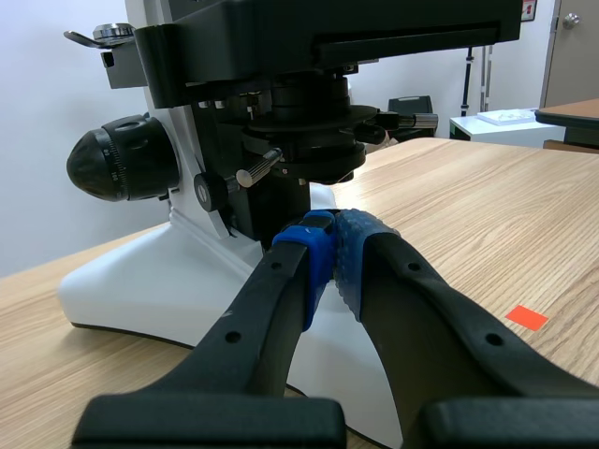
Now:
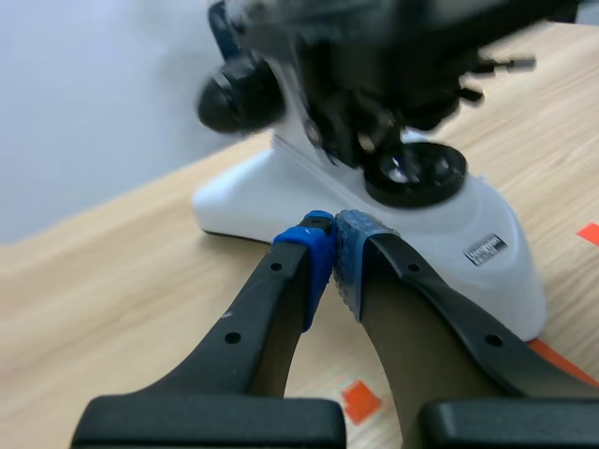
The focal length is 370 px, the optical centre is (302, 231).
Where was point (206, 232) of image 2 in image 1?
[75, 325]
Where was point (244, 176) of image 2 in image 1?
[130, 253]
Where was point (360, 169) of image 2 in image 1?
[259, 240]
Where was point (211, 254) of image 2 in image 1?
[79, 353]
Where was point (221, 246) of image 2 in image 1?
[92, 342]
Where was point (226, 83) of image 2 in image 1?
[103, 136]
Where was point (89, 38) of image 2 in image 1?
[5, 129]
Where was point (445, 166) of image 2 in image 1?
hidden
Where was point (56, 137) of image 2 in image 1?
out of view
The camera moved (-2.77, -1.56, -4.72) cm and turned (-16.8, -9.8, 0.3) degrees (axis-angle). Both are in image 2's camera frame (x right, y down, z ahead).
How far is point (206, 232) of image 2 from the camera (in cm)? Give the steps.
Same point in image 1: (75, 325)
Lens distortion: small
Without the rotation = (75, 325) rotated by (16.8, 9.8, -0.3) degrees = (160, 212)
Disparity in x = 160 - 206 = -46 px
Pixels from centre = 160 - 302 = -142 px
Depth = (focal length × move right - pixels from centre × move ahead) / disparity = (370 × (-2.77) - (-142) × (-4.72)) / (-46) = (-1024.9 - 670.24) / (-46) = -1695.14 / (-46) = 36.9 cm
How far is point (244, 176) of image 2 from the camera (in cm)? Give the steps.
Same point in image 1: (130, 253)
Lens distortion: small
Without the rotation = (130, 253) rotated by (16.8, 9.8, -0.3) degrees = (199, 145)
Disparity in x = 199 - 244 = -45 px
Pixels from centre = 199 - 302 = -103 px
Depth = (focal length × move right - pixels from centre × move ahead) / disparity = (370 × (-2.77) - (-103) × (-4.72)) / (-45) = (-1024.9 - 486.16) / (-45) = -1511.06 / (-45) = 33.6 cm
